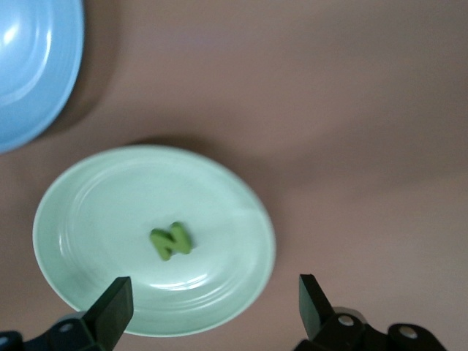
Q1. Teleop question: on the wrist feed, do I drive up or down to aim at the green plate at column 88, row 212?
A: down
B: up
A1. B

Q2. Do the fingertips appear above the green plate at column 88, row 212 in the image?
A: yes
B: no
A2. B

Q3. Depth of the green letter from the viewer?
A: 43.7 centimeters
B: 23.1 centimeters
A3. B

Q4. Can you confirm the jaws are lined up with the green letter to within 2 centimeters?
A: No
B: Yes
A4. A

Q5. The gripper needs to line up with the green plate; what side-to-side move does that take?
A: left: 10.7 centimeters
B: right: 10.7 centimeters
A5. A

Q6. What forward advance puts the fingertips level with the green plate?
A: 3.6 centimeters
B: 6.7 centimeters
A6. B

